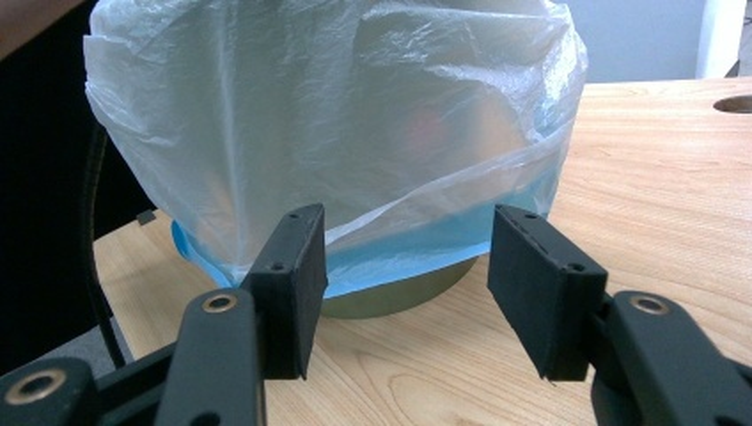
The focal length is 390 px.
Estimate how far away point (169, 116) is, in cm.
17.8
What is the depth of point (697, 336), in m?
0.060
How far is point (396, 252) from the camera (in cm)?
19.4
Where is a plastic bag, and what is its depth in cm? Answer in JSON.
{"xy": [385, 110], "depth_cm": 17.1}
